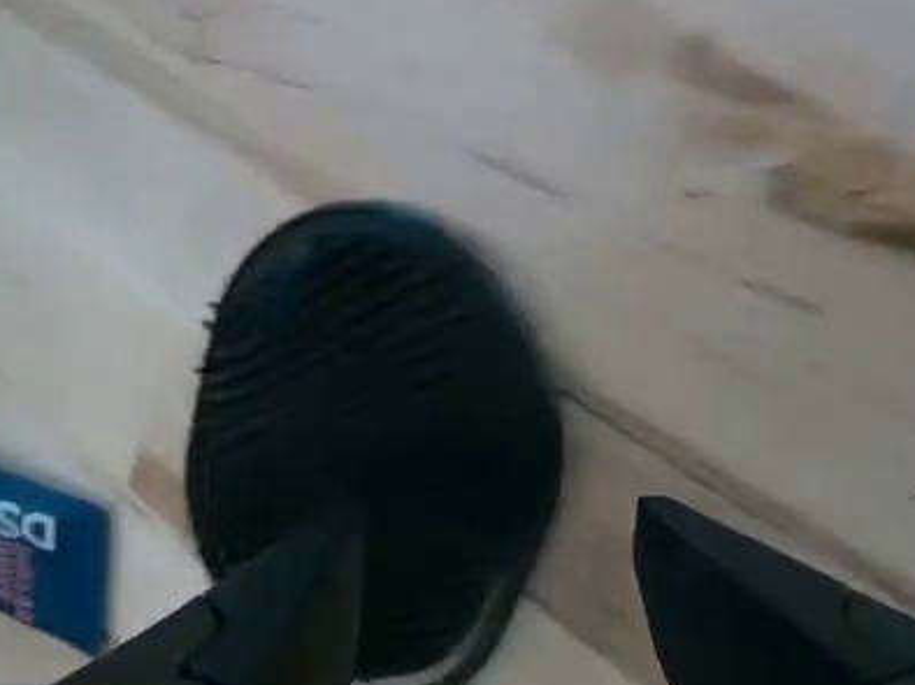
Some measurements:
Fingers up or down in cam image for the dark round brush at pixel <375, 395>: up
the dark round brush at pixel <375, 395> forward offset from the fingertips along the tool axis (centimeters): 2.3
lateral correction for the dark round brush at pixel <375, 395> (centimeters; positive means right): -2.1
